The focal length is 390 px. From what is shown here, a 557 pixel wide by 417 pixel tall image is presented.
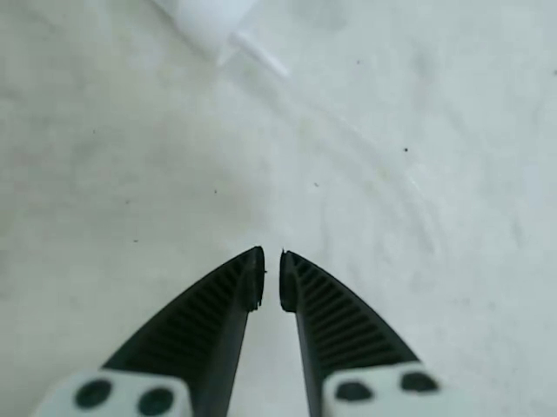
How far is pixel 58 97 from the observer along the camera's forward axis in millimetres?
133

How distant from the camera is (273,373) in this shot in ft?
0.545

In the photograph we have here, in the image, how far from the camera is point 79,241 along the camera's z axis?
14.9cm

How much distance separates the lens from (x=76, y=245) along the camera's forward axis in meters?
0.149

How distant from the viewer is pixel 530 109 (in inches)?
5.16

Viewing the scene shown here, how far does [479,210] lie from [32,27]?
0.537 feet

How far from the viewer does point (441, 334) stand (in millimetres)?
158

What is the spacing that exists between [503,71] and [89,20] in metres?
0.134

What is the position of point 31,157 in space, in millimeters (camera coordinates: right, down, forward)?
(-90, -18, 139)

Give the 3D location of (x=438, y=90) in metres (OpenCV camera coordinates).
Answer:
(0.050, -0.039, 0.130)

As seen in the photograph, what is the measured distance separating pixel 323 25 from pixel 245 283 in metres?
0.084

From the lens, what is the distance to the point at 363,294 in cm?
15.3

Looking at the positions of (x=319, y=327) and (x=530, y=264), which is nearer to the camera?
(x=319, y=327)

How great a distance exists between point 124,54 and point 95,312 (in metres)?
0.100

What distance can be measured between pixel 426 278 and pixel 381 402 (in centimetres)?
8.9

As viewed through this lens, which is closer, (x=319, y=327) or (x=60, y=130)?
(x=319, y=327)

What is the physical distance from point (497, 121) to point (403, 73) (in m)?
0.036

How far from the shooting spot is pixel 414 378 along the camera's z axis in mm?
76

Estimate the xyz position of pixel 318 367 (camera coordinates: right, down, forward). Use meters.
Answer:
(0.007, 0.034, 0.085)

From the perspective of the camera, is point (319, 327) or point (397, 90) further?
point (397, 90)

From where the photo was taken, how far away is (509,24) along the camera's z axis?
0.405ft
